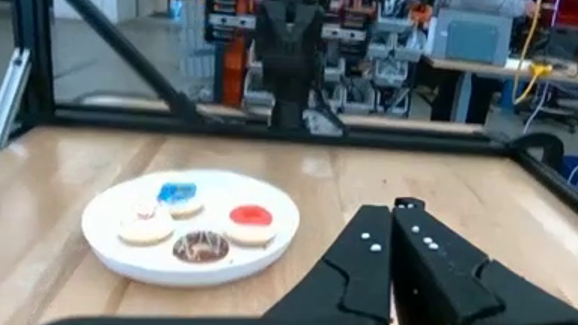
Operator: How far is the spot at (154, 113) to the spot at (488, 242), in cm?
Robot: 51.5 centimeters
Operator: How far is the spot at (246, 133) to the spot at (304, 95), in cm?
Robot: 10.4 centimeters
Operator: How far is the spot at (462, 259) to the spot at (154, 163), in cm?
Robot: 58.9 centimeters
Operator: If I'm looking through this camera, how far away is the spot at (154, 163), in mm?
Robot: 630 millimeters
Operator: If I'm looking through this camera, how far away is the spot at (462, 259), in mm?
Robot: 74 millimeters
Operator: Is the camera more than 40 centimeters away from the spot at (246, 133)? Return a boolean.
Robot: True
